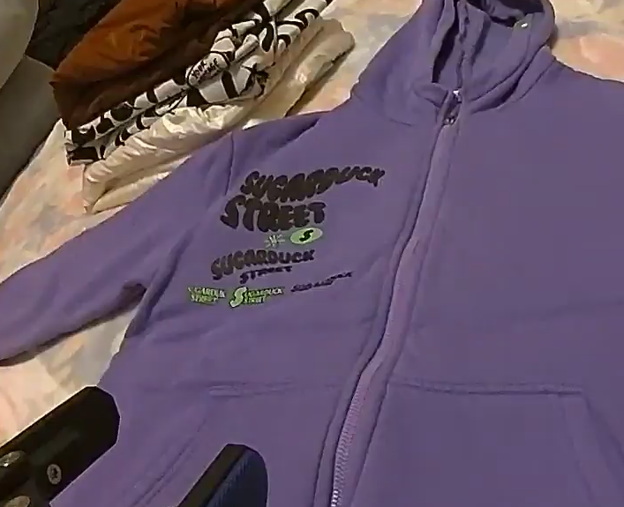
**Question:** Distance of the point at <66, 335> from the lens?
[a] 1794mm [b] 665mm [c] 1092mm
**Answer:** b

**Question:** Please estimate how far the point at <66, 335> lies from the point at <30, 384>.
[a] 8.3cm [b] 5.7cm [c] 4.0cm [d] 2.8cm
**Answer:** a

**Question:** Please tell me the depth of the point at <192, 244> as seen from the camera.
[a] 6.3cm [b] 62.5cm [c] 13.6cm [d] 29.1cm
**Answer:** b

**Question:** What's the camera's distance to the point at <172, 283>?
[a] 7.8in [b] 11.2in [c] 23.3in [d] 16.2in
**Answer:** c

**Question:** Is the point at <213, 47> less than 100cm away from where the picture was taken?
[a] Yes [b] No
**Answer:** a

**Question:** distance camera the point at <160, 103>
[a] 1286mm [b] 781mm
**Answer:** b

